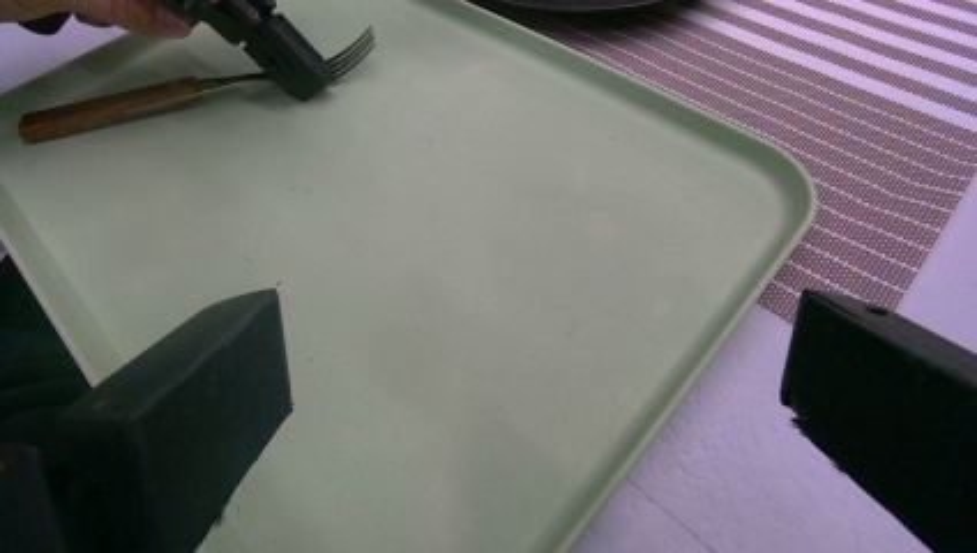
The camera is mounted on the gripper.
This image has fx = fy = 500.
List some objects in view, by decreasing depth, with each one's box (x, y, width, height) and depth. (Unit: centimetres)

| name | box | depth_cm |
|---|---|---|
| striped woven placemat | [479, 0, 498, 320] | 25.5 |
| light green tray | [0, 0, 816, 553] | 21.5 |

